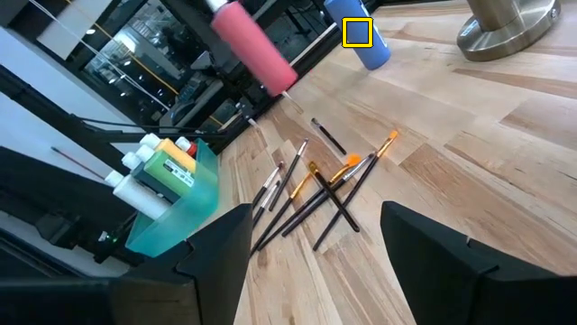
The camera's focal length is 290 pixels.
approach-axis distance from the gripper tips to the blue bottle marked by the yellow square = 16 inches
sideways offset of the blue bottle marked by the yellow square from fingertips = Right: 4 inches
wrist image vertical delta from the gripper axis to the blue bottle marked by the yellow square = Up: 3 inches
